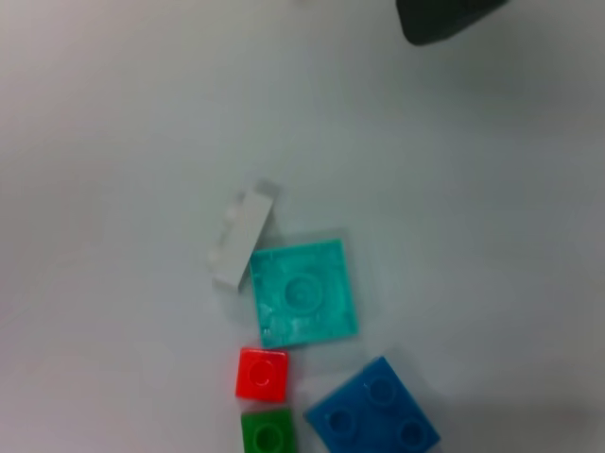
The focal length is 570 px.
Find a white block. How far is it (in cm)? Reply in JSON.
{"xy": [230, 260], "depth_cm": 18.4}
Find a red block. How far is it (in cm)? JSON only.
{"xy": [263, 368], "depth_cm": 18.1}
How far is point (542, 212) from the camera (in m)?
0.210
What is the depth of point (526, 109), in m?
0.220
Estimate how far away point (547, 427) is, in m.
0.192
